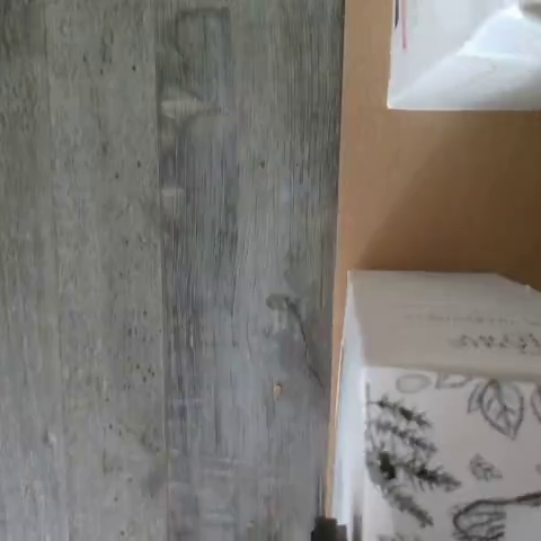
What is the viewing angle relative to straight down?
approx. 9°
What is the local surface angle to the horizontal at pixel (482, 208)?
approx. 3°
